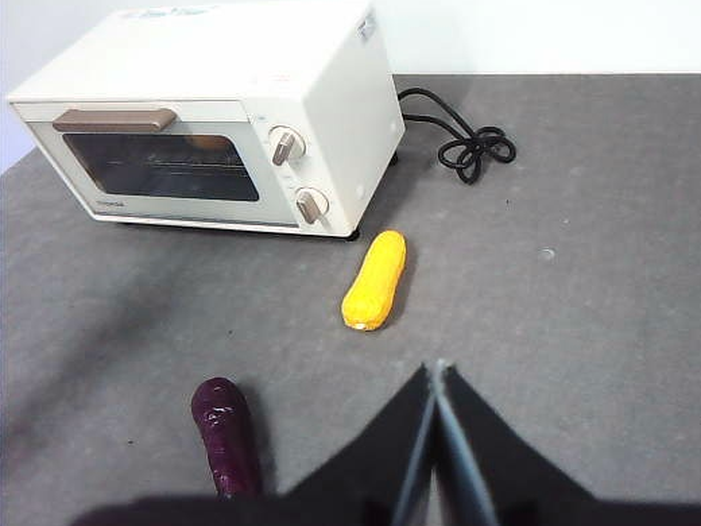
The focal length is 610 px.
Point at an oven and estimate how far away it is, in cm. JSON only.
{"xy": [254, 64], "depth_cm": 60.5}
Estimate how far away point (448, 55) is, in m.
0.92
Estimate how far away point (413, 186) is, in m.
0.76
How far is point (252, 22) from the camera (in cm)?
68.4
